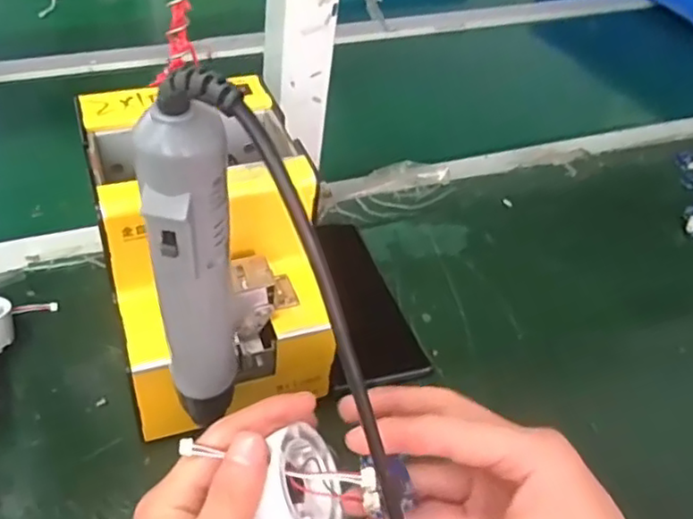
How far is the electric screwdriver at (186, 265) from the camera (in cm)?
27.2
